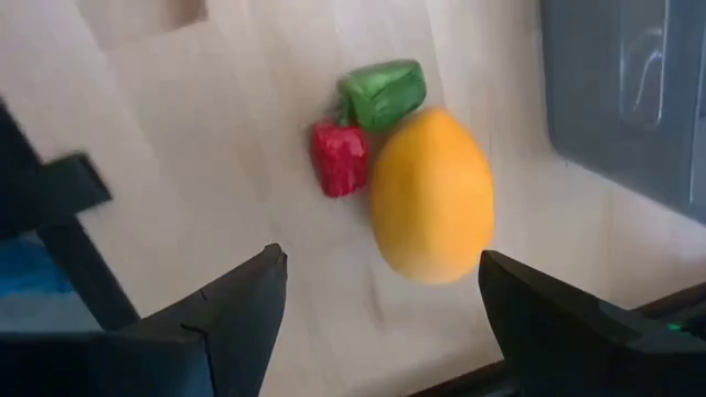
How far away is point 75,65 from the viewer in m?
0.146

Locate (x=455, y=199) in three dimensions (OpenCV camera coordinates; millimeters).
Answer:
(36, 0, 130)

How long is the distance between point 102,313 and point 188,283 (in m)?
0.043

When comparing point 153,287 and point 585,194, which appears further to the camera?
point 585,194

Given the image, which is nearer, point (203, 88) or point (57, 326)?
point (203, 88)

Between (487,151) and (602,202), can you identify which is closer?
(487,151)

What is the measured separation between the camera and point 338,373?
0.220 m

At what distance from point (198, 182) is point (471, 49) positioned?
0.144m

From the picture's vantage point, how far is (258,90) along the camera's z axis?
0.523 ft

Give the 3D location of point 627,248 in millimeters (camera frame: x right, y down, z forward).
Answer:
(175, 31, 229)

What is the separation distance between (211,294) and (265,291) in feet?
0.048

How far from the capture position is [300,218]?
0.599 feet

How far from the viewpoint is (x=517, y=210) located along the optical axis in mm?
204

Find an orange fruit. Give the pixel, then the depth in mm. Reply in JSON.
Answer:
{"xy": [434, 197], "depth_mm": 129}

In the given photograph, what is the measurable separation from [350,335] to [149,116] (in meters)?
0.156

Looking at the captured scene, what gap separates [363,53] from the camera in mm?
162

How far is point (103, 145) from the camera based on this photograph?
0.156 meters

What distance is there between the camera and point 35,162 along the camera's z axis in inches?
6.01
